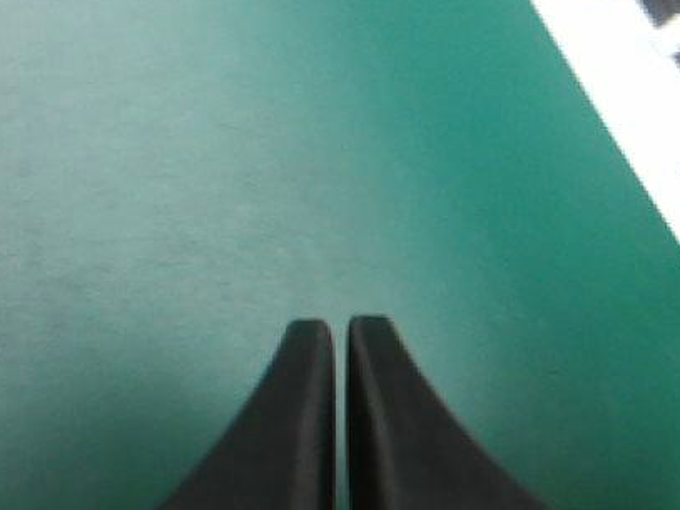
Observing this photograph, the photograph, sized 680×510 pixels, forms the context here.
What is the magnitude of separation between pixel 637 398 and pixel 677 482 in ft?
0.19

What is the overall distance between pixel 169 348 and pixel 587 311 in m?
0.35

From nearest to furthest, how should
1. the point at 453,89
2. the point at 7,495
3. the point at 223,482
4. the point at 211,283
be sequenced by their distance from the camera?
the point at 223,482, the point at 7,495, the point at 211,283, the point at 453,89

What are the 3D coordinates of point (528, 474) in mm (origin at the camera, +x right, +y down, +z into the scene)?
(107, 123, 489)

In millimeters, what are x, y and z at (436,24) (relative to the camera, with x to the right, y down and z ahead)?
(76, -181, 635)

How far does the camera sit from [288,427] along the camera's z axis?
0.09m

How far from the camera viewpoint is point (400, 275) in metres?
0.48

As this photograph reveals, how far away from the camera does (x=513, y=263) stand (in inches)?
22.31

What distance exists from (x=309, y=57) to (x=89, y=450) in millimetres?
282

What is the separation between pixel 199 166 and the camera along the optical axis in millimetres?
415

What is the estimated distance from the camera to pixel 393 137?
1.754 feet

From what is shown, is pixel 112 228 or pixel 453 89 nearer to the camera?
pixel 112 228

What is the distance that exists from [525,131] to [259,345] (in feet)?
1.17

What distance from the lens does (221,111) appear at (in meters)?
0.44

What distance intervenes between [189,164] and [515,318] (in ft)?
0.80

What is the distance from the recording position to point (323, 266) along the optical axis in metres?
0.45

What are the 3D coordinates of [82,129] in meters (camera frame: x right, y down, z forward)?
(-0.118, -0.058, 0.375)

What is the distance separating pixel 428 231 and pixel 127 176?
0.21 metres

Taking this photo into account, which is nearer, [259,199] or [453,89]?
[259,199]

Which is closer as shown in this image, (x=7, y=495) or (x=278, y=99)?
(x=7, y=495)

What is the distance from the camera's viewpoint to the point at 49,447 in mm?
310

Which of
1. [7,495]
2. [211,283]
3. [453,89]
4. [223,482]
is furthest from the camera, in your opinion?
[453,89]

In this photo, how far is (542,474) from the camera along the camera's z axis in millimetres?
497
